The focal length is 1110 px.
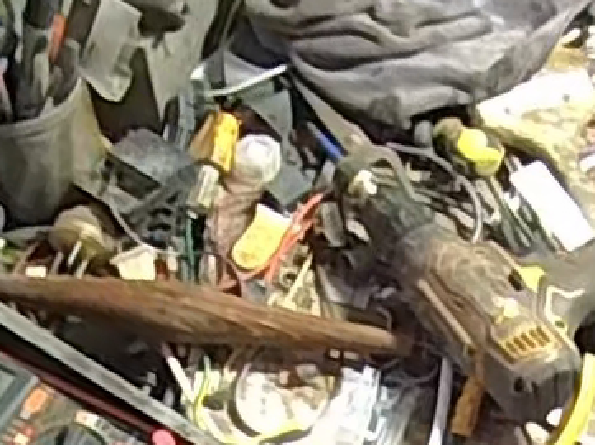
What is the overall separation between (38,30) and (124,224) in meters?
0.129

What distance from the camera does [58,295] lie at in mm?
681

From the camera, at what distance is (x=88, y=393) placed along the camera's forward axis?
60.4cm

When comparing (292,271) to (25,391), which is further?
(292,271)

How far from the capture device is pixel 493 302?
592mm

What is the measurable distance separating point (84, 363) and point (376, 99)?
0.895ft

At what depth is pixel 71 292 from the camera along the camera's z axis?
675 millimetres

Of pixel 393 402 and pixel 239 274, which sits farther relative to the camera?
pixel 239 274

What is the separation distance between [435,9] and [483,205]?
14.4 centimetres

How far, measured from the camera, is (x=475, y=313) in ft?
1.945

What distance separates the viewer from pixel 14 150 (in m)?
0.749

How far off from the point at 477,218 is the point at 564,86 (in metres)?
0.121

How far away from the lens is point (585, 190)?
0.712 m

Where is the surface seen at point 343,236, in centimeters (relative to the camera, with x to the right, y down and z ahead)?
(2.9, 0.9, 70.0)

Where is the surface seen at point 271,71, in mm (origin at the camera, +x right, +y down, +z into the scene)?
(-17, -105, 796)

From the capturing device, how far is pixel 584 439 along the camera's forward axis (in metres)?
0.618

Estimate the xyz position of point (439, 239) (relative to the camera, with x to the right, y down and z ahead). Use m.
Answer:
(0.081, 0.010, 0.633)

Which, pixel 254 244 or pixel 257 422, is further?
pixel 254 244

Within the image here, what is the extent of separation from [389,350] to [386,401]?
0.030 meters

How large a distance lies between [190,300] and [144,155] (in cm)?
13.7

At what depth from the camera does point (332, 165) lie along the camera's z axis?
745 mm
